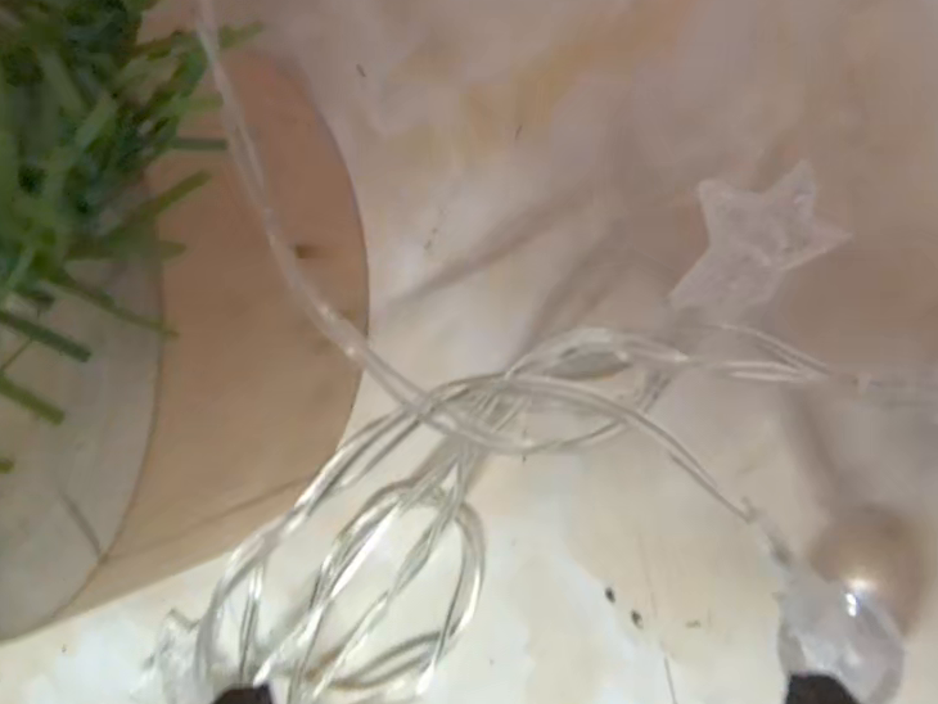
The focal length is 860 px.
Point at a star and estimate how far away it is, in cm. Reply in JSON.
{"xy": [771, 233], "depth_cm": 13.7}
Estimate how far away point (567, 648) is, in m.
0.152
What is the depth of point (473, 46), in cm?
16.2
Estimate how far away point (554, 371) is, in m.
0.154
